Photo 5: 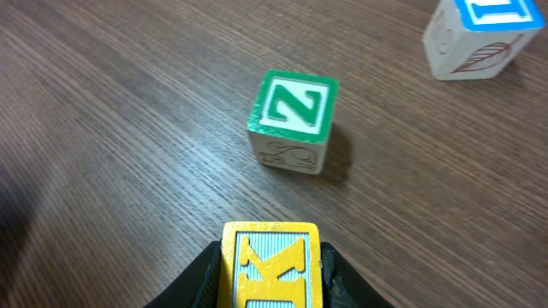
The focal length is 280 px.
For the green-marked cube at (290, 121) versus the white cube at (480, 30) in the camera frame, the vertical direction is down.
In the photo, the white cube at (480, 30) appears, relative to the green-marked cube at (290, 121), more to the right.
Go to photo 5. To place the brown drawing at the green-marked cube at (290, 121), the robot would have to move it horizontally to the left in the image.
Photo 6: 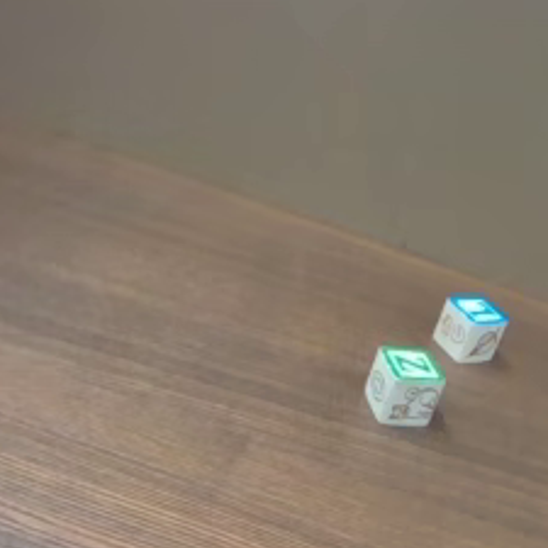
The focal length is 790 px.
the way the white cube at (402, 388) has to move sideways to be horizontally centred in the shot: left.
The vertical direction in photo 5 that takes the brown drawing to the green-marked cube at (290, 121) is down.
